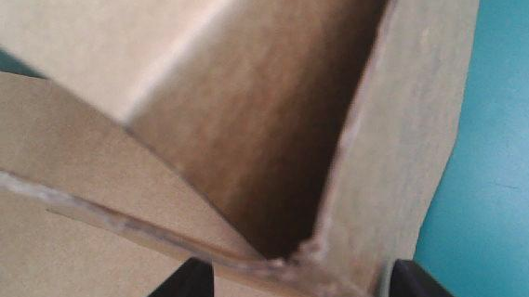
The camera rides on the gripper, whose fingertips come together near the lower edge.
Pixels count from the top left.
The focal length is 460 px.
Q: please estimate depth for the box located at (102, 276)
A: ~12.2 in
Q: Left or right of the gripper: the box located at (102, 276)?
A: Left
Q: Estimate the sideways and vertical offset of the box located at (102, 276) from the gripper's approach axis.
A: 5.2 in left / 4.0 in down
